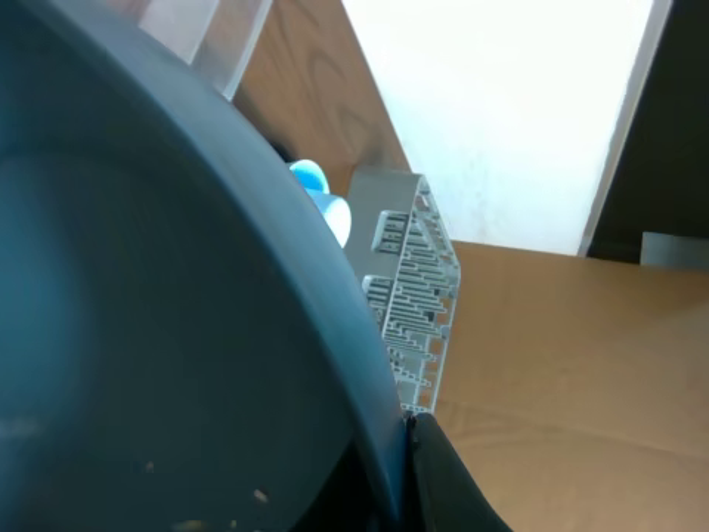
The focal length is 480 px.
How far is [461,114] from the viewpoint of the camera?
732 mm

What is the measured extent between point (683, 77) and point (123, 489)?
0.76 metres

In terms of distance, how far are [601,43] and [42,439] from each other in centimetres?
64.9

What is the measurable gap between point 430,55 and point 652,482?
96.3 centimetres

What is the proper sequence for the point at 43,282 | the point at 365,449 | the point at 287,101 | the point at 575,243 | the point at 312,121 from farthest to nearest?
the point at 575,243 > the point at 312,121 > the point at 287,101 > the point at 43,282 > the point at 365,449

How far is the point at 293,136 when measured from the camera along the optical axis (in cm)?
53.4

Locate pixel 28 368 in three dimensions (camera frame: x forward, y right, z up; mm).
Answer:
(140, -90, -29)

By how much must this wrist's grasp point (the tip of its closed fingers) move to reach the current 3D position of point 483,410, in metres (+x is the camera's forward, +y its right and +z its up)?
(1.021, 0.301, -0.308)

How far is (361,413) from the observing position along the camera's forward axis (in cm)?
6.8

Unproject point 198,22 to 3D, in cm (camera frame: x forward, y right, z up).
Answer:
(30.5, -9.6, 15.1)

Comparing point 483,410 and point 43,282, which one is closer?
point 43,282

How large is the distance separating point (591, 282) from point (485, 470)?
0.52 metres

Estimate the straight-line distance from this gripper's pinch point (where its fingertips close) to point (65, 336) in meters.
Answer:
0.09

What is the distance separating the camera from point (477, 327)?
1.19 metres

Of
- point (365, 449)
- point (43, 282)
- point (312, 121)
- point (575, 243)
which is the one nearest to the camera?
point (365, 449)

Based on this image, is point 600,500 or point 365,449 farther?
point 600,500

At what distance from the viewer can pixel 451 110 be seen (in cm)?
72.9

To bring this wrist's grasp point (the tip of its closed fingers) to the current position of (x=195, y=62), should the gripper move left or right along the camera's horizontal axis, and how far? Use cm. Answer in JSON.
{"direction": "left", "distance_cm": 10.1}

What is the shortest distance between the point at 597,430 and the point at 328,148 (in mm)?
873

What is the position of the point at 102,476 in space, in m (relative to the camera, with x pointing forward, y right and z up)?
(0.144, -0.073, -0.061)

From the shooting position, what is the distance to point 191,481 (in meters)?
0.14

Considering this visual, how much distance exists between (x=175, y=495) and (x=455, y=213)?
1.02 meters

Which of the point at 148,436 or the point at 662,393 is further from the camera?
the point at 662,393

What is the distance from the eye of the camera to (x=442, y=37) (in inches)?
23.17

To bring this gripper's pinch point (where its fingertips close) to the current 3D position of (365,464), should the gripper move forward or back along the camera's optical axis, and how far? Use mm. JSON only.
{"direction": "back", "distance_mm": 25}

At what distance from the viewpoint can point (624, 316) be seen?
1.08 meters

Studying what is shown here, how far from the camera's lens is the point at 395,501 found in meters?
0.07
